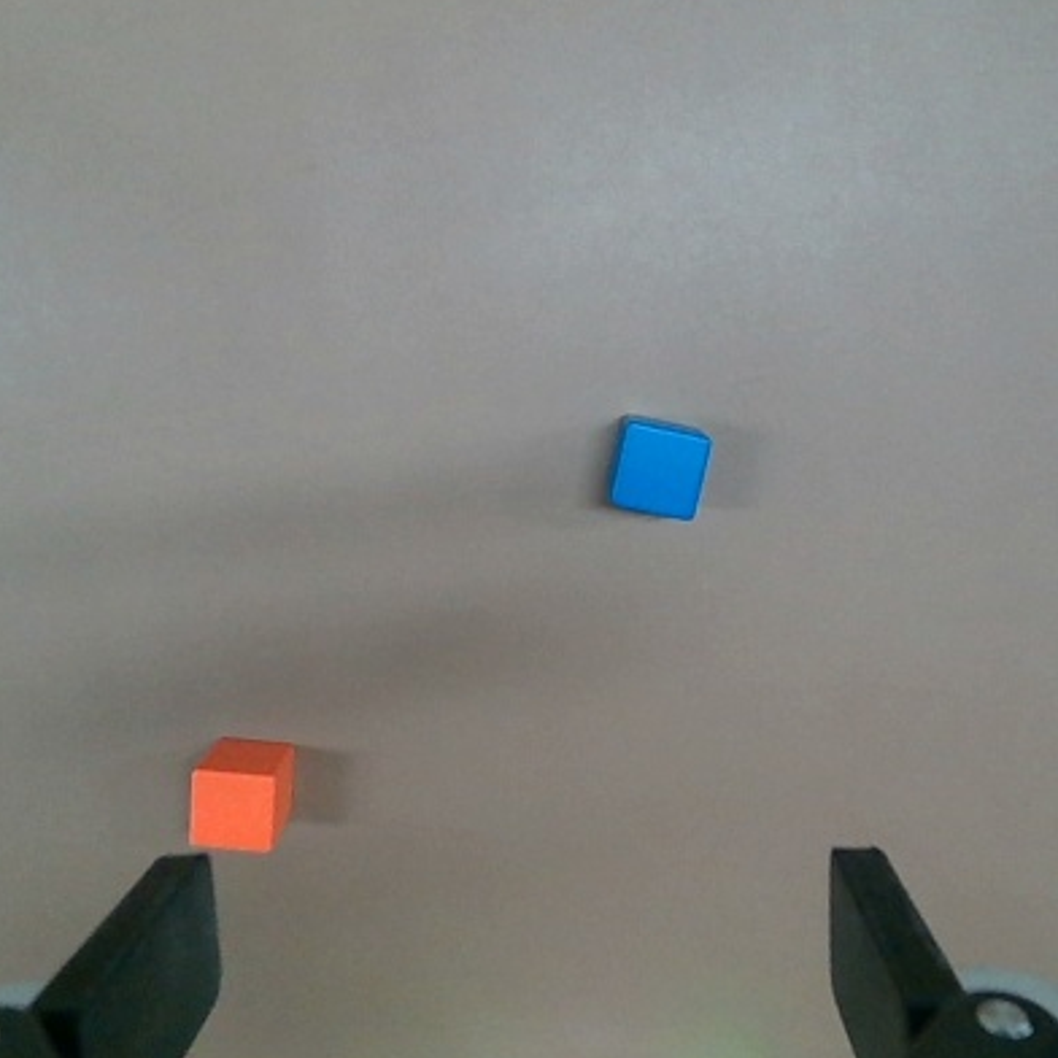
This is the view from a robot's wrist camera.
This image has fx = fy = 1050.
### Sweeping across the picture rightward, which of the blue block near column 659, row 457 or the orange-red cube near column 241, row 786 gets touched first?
The orange-red cube.

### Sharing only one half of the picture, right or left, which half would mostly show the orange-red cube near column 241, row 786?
Left.

